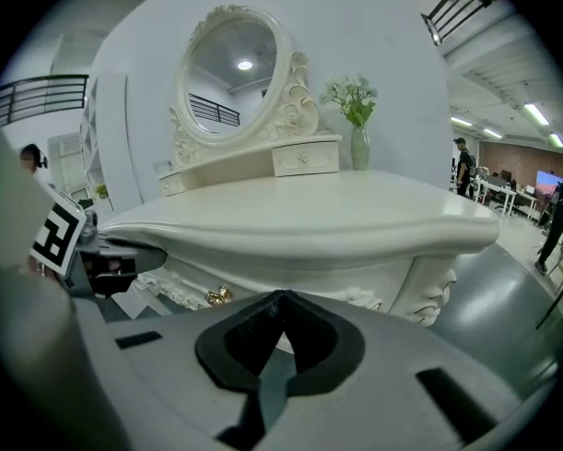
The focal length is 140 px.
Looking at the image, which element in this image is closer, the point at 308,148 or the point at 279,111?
the point at 308,148

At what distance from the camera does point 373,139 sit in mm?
357

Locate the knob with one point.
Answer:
(217, 294)

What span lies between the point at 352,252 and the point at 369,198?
83mm

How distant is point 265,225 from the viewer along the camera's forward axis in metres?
0.092

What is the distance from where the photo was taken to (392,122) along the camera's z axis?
31.2 centimetres

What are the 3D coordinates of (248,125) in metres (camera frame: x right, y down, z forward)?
(-0.115, -0.343, 0.407)

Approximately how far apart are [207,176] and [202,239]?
50.7 centimetres

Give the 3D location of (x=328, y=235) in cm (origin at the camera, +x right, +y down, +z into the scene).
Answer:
(2.7, 0.6, 7.6)

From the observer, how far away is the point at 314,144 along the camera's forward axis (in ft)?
0.962

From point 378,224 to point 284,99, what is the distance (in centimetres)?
48.3

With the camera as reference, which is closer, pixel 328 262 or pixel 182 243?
pixel 328 262

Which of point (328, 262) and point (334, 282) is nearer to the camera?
point (328, 262)

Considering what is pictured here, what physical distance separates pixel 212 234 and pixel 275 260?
5.3 centimetres

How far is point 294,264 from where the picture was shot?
0.087 metres

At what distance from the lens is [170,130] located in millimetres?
478

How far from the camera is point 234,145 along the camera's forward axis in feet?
1.477

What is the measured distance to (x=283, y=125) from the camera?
15.17 inches
